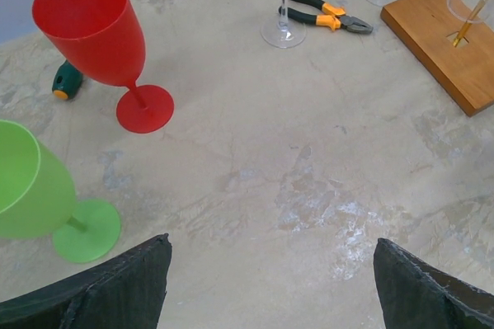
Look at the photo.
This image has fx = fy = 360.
Operator: Is the list [the red goblet @ (86,19), the green goblet @ (5,187)] already sorted by image x from smallest to largest, with x growing rightward?
Robot: no
Operator: If someone wants the gripper to back off from the green goblet @ (5,187), which way, left or right, should they move it in the camera's view?
Robot: right
Operator: The red goblet @ (86,19) never gets reached by a sideways scan starting at the image centre if the scan goes which way, left or right?
Robot: right
